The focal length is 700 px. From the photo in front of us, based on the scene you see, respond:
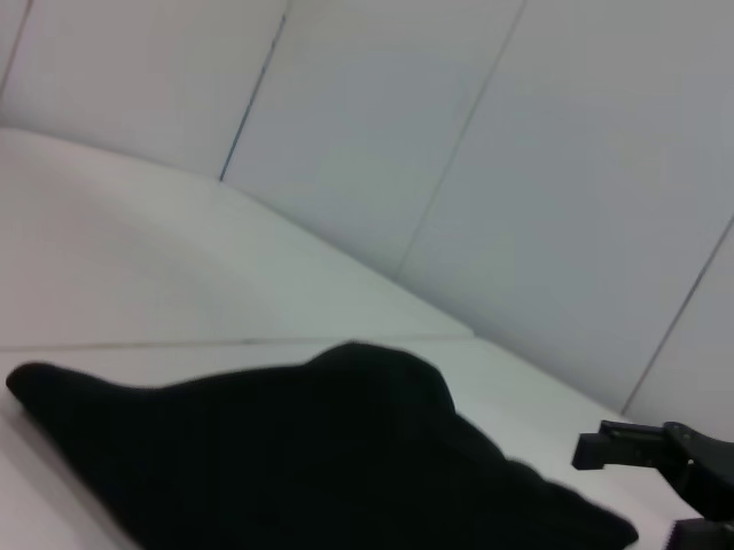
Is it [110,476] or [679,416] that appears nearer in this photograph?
[110,476]

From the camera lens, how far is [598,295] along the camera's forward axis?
2.945 ft

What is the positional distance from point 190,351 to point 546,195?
0.591 metres

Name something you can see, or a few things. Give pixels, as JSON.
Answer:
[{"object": "shirt", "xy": [288, 457]}]

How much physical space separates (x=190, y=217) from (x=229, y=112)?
1.120 feet

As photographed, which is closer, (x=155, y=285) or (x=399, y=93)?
(x=155, y=285)

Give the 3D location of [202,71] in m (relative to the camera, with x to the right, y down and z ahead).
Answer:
(-0.244, -0.325, 1.097)

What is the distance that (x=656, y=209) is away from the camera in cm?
86.6

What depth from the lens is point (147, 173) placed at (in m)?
1.014

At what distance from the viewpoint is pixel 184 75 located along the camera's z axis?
1078 mm

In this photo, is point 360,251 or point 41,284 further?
point 360,251

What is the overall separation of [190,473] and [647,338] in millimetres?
681

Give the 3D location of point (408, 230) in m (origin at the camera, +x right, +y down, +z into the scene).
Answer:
(0.074, -0.072, 1.039)

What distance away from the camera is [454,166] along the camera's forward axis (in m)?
1.004

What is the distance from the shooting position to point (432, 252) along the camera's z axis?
1018mm

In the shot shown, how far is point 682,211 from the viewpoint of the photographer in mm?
851

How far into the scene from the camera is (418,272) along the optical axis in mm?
1029

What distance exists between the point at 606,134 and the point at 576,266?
172mm
